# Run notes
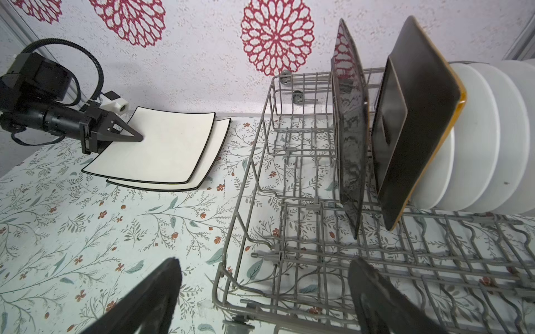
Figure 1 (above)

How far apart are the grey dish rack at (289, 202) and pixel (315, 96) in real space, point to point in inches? approx 11 inches
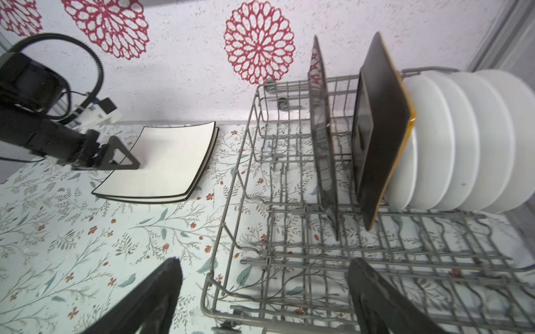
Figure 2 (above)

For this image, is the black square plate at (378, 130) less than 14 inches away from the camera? yes
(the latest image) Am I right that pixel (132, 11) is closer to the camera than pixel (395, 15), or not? no
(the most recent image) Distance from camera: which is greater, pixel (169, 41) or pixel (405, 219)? I'd go with pixel (169, 41).
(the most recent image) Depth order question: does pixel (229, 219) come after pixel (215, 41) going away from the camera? no
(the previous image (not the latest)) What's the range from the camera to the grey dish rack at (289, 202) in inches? Somewhere near 13 inches.
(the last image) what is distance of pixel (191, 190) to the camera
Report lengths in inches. Roughly 15 inches.
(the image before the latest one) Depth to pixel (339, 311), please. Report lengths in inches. Estimated at 9 inches.
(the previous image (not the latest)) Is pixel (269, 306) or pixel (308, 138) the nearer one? Pixel (269, 306) is nearer.
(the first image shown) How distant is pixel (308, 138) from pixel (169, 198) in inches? That's roughly 13 inches.
